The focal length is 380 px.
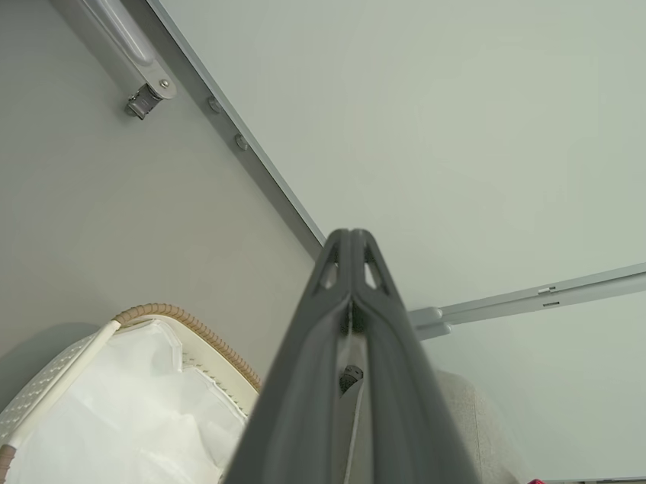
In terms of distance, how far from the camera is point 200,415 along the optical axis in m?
0.502

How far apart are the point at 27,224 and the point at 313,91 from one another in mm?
454

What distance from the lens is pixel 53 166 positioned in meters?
0.482

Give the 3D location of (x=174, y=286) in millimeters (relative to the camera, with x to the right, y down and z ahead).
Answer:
(-227, 67, 587)

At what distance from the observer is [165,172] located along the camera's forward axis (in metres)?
0.628

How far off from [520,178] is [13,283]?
0.751 m

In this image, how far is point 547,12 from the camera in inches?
18.87

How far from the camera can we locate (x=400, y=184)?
2.347 ft

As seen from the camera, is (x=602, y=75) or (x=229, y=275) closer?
(x=602, y=75)

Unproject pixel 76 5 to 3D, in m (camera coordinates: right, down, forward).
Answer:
(-0.385, -0.369, 0.562)

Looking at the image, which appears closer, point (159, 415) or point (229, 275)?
point (159, 415)

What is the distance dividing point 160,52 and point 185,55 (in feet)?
0.166

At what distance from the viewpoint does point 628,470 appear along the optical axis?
3.888ft

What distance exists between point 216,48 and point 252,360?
1.794ft

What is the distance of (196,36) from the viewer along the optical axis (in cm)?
62.3

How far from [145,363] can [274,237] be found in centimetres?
42.4

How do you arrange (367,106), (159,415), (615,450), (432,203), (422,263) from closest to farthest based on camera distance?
(159,415)
(367,106)
(432,203)
(422,263)
(615,450)

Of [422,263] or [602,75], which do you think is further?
[422,263]

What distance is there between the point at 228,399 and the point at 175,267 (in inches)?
8.76

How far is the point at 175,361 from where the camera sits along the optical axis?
45.0 centimetres

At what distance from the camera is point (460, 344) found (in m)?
0.988

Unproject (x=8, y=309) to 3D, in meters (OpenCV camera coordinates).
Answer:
(-0.337, 0.072, 0.408)

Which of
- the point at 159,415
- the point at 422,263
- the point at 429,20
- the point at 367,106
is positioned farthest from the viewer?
the point at 422,263
